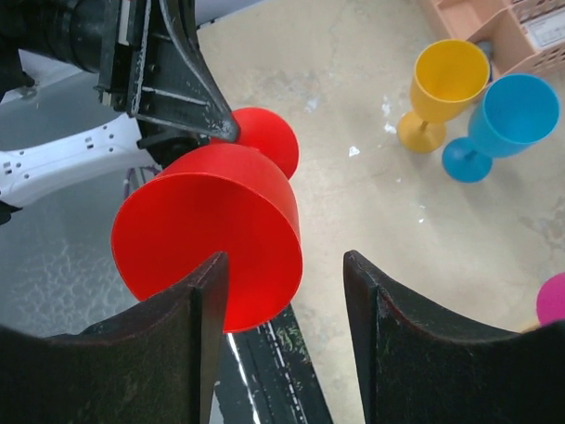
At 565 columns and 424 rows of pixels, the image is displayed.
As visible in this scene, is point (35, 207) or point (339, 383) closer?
point (339, 383)

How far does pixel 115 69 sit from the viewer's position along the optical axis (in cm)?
26.6

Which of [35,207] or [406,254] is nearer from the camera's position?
[406,254]

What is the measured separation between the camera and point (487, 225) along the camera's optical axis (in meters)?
0.535

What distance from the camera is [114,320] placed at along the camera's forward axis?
7.6 cm

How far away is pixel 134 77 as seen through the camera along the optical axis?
10.75 inches

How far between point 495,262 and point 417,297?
20.22 inches

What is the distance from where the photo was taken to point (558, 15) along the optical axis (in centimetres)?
54.5

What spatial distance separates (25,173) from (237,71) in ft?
1.217

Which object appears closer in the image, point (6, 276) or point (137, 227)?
point (137, 227)

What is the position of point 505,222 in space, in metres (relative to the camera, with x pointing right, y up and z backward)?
(0.332, -0.015, -0.532)

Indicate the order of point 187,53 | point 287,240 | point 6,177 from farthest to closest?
point 6,177, point 187,53, point 287,240

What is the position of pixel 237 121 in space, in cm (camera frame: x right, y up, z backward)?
(-3.6, 7.3, -29.4)

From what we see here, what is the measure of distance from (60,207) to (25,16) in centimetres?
43.8

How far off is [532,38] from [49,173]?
71.7 centimetres

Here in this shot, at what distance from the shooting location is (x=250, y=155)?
18.1 cm

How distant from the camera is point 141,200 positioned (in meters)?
0.152

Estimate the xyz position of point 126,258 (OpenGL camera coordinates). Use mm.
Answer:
(-69, -21, -162)

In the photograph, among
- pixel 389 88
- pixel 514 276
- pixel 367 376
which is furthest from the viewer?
pixel 389 88

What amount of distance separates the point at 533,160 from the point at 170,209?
1.920 ft

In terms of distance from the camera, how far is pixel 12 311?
2.007 feet

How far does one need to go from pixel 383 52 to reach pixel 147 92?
0.472 meters

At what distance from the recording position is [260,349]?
543 millimetres
